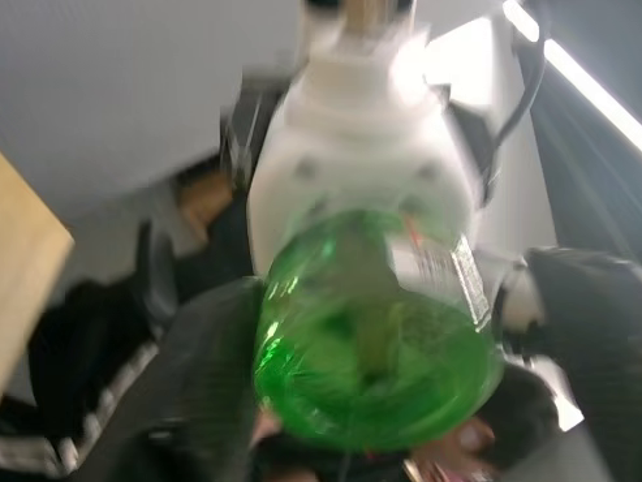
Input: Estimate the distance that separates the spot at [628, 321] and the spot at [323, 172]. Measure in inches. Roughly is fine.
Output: 3
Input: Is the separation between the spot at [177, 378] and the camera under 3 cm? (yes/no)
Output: no
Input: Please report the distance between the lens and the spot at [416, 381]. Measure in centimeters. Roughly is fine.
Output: 10
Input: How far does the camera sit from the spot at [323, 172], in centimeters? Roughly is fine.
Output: 12
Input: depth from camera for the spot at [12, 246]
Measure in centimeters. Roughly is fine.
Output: 50
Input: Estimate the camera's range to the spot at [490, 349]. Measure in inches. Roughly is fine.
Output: 4
